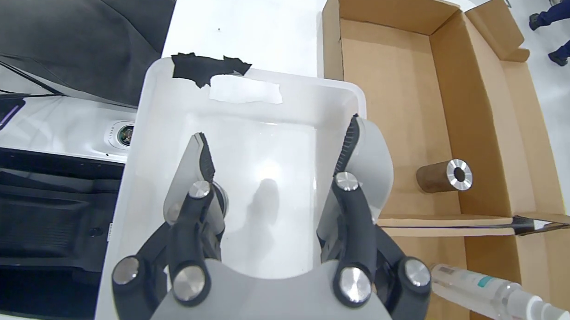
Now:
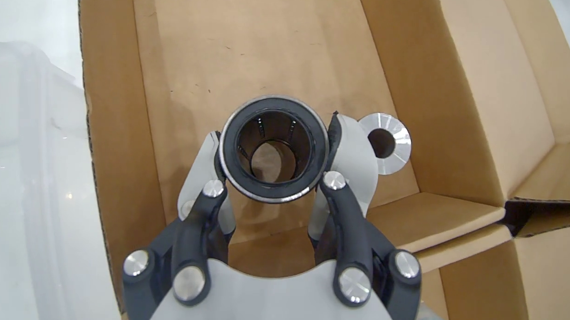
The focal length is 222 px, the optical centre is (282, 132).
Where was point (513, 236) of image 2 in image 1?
[515, 233]
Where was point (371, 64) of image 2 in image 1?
[442, 134]
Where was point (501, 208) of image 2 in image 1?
[510, 218]
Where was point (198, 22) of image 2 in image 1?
[358, 85]
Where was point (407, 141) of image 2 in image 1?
[469, 176]
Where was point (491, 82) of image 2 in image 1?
[509, 160]
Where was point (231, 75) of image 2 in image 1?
[372, 119]
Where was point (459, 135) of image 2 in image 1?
[492, 181]
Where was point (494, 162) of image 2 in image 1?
[508, 196]
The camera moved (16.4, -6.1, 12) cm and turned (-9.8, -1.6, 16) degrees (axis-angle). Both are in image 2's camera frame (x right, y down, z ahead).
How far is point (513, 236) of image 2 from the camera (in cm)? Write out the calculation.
Same point in image 1: (515, 233)
Lens distortion: too large to triangulate
Depth by eye ~ 11.3 cm
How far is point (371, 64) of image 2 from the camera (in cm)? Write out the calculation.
Same point in image 1: (442, 134)
Lens distortion: too large to triangulate
Depth by eye ~ 19.3 cm
